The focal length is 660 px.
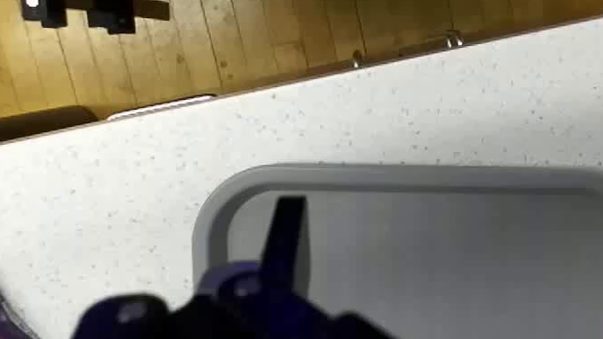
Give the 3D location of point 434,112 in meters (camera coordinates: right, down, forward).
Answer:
(0.087, -0.037, 0.422)

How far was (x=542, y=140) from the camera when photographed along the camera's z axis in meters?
0.418

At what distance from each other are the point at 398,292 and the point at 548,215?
0.114 metres

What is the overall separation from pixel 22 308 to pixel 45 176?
98mm

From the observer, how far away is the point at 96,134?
450mm

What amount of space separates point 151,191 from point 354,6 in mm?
906

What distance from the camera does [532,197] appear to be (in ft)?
1.388

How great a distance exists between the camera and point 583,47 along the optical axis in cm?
40.2

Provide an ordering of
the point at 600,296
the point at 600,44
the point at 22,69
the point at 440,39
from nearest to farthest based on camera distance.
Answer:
1. the point at 600,44
2. the point at 600,296
3. the point at 440,39
4. the point at 22,69

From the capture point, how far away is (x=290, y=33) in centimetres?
129.8

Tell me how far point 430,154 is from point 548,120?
0.263 ft

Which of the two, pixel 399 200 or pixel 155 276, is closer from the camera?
pixel 399 200

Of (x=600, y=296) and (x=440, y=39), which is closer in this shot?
(x=600, y=296)

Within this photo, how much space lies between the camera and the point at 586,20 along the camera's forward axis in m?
0.399

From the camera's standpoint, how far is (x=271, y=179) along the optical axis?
427 millimetres

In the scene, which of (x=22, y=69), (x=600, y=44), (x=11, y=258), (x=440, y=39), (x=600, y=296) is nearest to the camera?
(x=600, y=44)

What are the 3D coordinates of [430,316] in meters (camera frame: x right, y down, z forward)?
(0.090, 0.102, 0.450)

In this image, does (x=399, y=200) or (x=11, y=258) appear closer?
(x=399, y=200)

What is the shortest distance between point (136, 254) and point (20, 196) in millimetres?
87

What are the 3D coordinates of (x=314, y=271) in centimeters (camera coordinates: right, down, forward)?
(0.9, 6.9, 45.3)

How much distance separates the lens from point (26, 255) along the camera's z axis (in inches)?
18.69

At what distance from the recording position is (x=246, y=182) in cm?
43.1

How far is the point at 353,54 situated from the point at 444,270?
0.902 m
